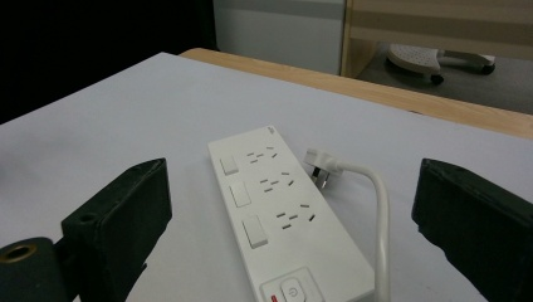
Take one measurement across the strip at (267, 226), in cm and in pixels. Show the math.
Actual size ≈ 8.4 cm
Edge pixels: (235, 237), (328, 207)
Size in pixels = √((328 − 235)² + (237 − 207)²) = 98 px
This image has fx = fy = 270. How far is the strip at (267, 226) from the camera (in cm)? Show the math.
Depth = focal length × actual size / size in pixels = 270 × 8.4 / 98 = 23.1 cm
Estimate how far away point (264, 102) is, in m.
0.43
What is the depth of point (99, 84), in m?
0.54
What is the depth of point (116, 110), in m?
0.46
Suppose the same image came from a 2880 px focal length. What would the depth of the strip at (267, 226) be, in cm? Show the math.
Depth = focal length × actual size / size in pixels = 2880 × 8.4 / 98 = 246.9 cm
